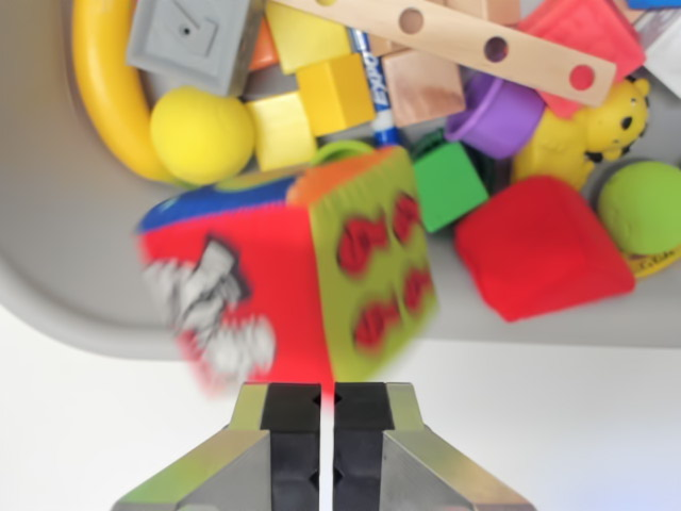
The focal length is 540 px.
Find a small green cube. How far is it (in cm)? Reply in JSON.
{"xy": [452, 191], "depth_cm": 34.9}
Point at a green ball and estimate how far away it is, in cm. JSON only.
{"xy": [640, 202], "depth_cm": 33.7}
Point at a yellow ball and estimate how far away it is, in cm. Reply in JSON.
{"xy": [202, 130], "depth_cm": 31.2}
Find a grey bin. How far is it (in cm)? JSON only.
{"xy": [71, 204], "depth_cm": 32.0}
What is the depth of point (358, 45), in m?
0.34
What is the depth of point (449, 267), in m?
0.36
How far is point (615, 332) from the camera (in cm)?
34.5
